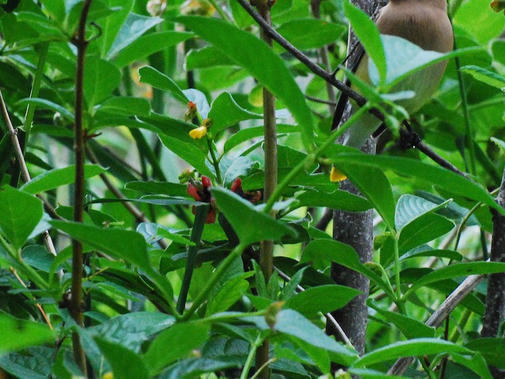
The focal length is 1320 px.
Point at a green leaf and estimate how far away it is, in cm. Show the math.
Position in the image: (419, 174)
Edge pixels: (331, 155), (503, 209)
Size in the image = sqrt((503 - 331)**2 + (209 - 155)**2) = 180 px
Actual size ~ 9.6 cm
Depth = focal length * actual size / size in the image = 1320 * 9.6 / 180 = 70.4 cm
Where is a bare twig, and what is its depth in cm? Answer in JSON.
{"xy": [82, 131], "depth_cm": 71.8}
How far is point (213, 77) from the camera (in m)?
1.229
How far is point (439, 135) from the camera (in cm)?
123.2
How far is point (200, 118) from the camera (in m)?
0.894
